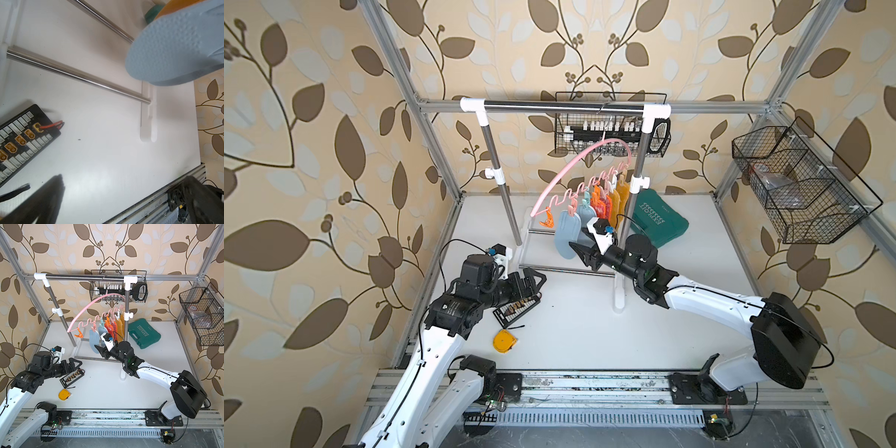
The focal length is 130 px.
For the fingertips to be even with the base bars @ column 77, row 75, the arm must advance 0.223 m.
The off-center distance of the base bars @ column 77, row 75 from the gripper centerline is 0.106 m left.
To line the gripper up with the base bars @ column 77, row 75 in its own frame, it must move 0.028 m up.
